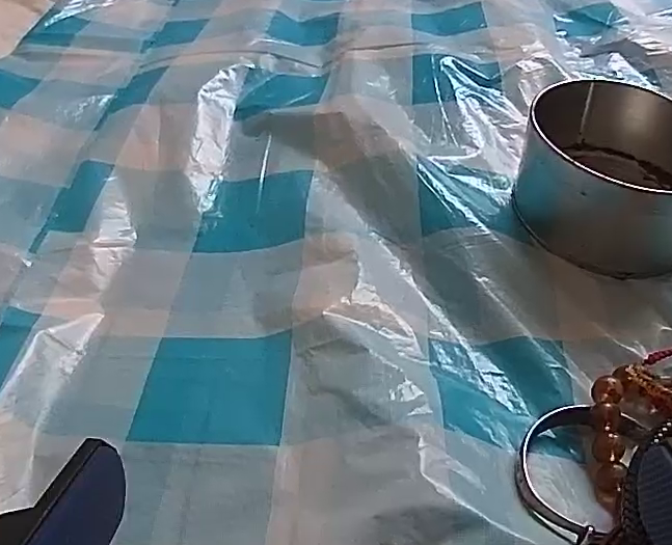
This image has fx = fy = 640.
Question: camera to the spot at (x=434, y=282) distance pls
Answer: 26.8 cm or so.

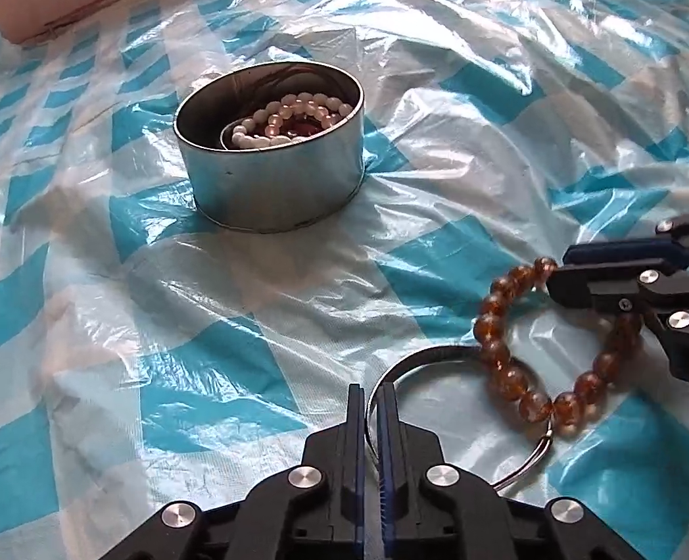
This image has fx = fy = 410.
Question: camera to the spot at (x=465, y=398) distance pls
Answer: 12.9 cm or so.

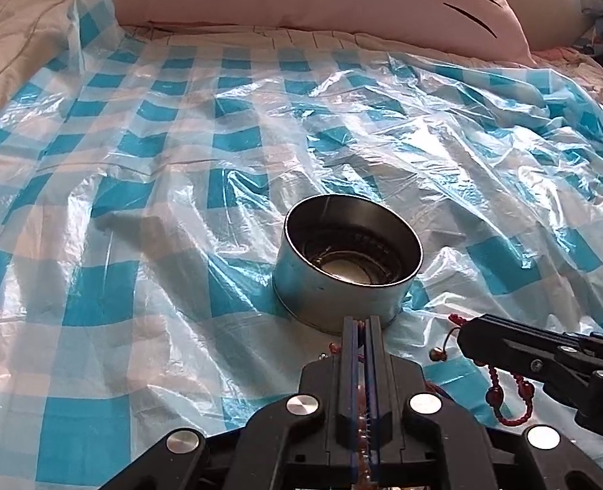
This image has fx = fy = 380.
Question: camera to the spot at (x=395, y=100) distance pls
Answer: 55.5 cm or so.

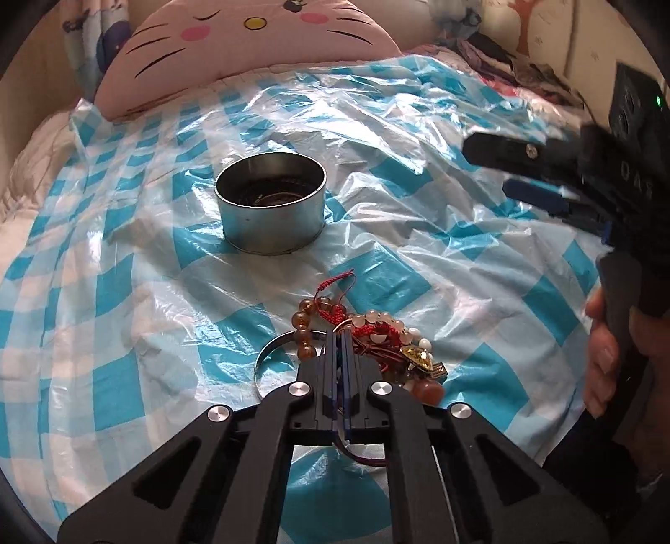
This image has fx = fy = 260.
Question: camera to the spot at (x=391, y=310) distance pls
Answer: 17.4 cm or so.

